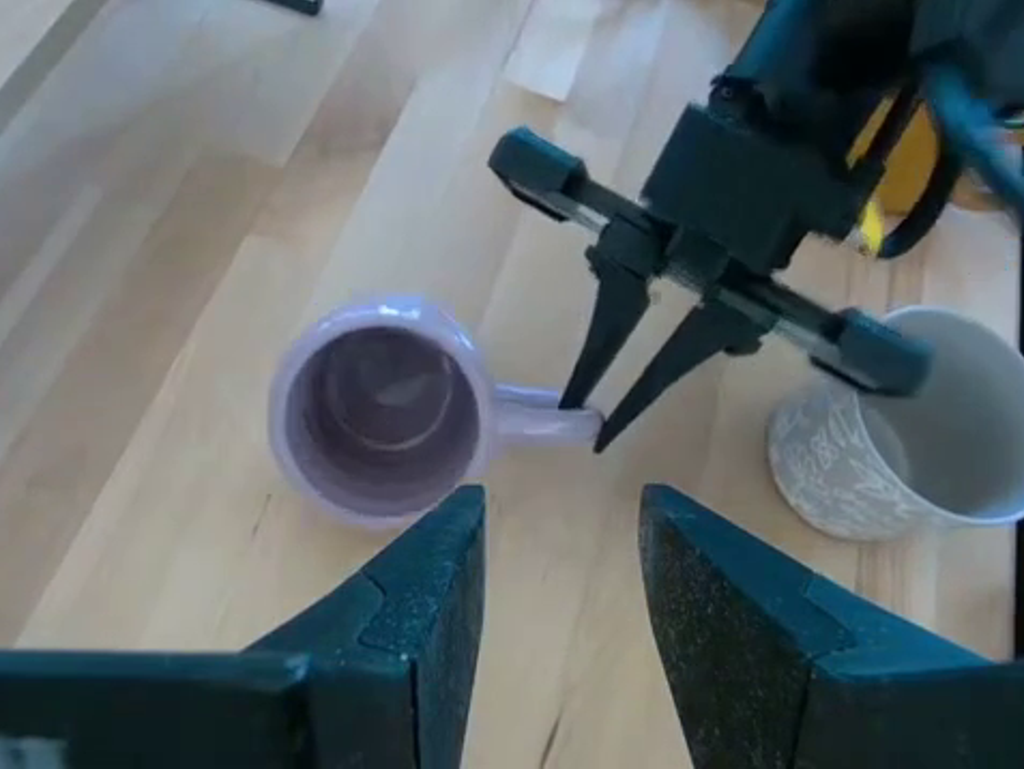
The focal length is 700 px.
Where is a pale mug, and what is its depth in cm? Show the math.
Location: (945, 458)
Opposite edges: (923, 308), (950, 526)
Span in the image = √((950 - 923)² + (526 - 308)²) = 220 px
Physical span ≈ 10.3 cm
Depth = focal length · physical span / span in the image = 700 · 10.3 / 220 = 32.8 cm
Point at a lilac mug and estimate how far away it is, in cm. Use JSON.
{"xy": [396, 417], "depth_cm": 31.6}
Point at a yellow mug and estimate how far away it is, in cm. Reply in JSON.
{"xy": [911, 160], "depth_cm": 42.6}
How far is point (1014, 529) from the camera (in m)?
0.401
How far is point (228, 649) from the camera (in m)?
0.316
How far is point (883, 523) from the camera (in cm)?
32.9
